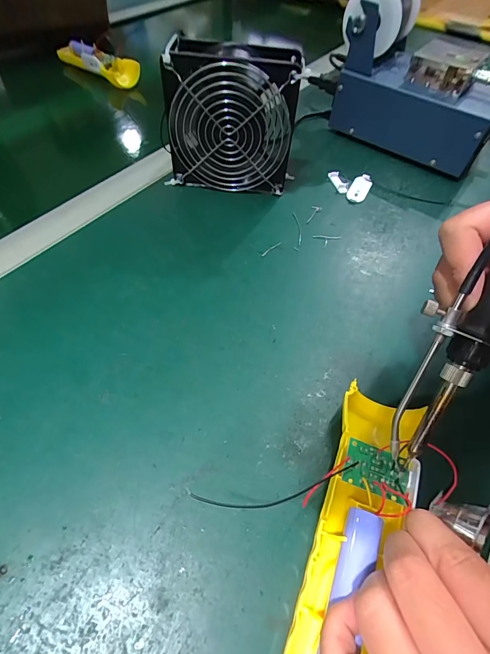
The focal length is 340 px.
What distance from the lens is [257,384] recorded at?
0.252 meters

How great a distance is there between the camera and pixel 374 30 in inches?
14.46

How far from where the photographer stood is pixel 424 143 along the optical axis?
447 millimetres

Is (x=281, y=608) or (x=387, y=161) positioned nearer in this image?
(x=281, y=608)

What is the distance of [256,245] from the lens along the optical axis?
33.3 centimetres

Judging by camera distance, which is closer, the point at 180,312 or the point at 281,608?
the point at 281,608

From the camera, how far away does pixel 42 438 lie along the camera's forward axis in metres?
0.222

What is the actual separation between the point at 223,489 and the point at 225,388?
0.219 feet

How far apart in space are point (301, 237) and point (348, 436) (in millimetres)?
205

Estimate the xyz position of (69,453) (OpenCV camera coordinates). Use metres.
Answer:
(-0.111, 0.080, 0.218)

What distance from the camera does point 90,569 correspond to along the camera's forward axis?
0.609 feet

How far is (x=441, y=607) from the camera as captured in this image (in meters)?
0.117

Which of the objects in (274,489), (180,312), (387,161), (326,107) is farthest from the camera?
(326,107)

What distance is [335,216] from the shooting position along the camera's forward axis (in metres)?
0.360

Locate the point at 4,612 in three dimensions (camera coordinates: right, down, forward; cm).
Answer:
(-12.1, 14.4, 17.3)

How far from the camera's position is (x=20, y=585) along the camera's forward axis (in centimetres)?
18.0

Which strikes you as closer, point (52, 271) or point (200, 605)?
point (200, 605)

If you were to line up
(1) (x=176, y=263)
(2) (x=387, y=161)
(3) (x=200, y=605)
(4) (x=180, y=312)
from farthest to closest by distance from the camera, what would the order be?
(2) (x=387, y=161), (1) (x=176, y=263), (4) (x=180, y=312), (3) (x=200, y=605)

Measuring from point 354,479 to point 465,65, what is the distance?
16.98 inches

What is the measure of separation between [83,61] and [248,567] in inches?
26.09

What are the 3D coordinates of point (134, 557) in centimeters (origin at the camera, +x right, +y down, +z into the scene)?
(-6.1, 12.7, 19.0)

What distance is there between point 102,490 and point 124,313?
0.432ft

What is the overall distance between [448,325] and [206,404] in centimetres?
15.8
